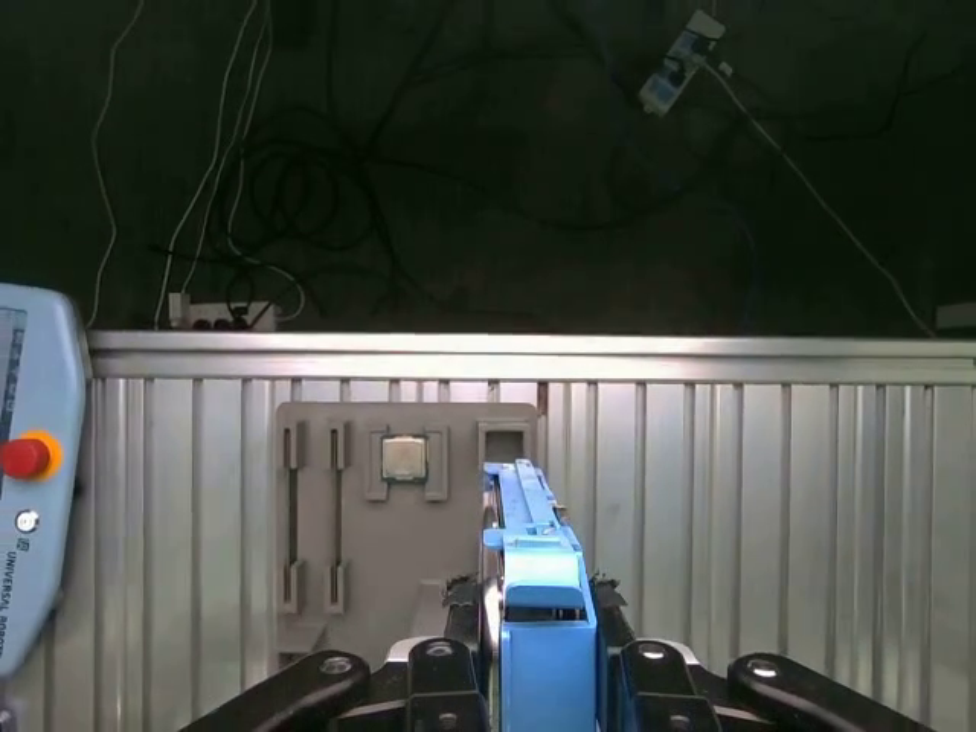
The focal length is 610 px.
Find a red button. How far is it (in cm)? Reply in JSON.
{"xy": [25, 458], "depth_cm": 42.8}
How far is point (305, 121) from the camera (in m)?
1.316
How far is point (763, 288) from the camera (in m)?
1.327
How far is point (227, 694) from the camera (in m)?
0.486
